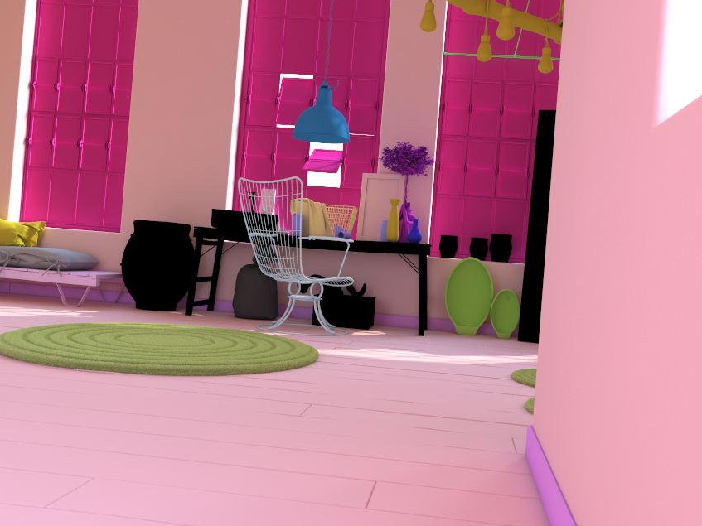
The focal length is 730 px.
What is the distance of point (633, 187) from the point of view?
1312mm

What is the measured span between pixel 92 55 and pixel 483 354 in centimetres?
529

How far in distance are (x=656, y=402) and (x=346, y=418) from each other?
2.05 meters

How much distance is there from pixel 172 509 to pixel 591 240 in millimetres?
1218

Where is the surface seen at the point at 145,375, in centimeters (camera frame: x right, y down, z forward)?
(-100, 55, 364)

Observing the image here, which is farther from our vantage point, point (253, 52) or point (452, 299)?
point (253, 52)

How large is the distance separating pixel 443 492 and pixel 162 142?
6.12 metres

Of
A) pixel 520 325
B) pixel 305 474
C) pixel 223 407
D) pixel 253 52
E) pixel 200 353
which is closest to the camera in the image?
pixel 305 474

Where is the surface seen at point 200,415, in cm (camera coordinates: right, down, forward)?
(-58, 59, 289)

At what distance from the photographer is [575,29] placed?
2.24 metres

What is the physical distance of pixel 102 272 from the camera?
716 centimetres

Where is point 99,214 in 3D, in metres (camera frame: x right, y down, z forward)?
(-2.66, -0.52, 7.86)

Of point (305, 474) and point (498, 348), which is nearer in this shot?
point (305, 474)

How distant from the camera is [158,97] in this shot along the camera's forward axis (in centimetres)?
753

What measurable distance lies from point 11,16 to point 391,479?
7.39 m

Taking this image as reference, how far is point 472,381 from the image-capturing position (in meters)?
4.19

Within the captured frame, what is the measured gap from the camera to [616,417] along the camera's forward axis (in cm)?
132

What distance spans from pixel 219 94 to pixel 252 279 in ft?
6.58

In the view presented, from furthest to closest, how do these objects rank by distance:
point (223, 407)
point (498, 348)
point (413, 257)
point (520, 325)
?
1. point (413, 257)
2. point (520, 325)
3. point (498, 348)
4. point (223, 407)

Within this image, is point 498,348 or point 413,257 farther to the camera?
point 413,257

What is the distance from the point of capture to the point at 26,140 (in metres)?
7.96

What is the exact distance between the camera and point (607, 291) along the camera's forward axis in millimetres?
1472

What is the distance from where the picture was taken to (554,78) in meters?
7.17
